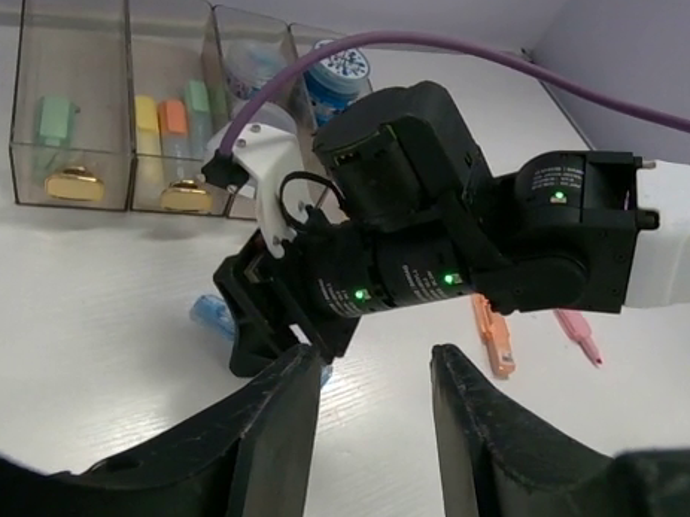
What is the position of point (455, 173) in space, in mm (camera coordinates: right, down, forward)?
(51, -39, 270)

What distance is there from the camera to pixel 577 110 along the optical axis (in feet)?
3.038

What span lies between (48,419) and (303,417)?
1.035 ft

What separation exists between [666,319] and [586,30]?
0.486m

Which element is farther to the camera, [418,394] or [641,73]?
[641,73]

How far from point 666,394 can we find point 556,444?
62.9 cm

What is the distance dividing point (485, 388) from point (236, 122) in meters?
0.270

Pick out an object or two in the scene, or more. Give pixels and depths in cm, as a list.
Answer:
- orange marker (492, 338): 54.3 cm
- pink marker (578, 334): 59.3 cm
- green stick (55, 118): 50.3 cm

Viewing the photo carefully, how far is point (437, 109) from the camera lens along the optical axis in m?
0.274

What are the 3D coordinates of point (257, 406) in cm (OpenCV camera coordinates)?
(-1.5, 2.5, 10.0)

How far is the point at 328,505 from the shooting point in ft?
1.337

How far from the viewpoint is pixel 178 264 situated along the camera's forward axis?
0.478m

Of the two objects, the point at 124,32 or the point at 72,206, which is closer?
the point at 72,206

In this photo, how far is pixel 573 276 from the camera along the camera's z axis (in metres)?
0.263

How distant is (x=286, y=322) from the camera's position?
36.4cm

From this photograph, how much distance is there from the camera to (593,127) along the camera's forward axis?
0.904 m

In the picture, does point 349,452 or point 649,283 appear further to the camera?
point 349,452

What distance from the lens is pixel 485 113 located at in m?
0.789
